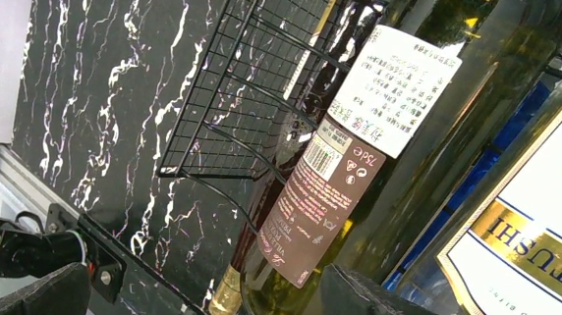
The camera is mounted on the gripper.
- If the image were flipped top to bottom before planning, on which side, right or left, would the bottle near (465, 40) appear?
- Right.
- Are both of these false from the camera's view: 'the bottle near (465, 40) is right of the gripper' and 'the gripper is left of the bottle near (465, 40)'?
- No.
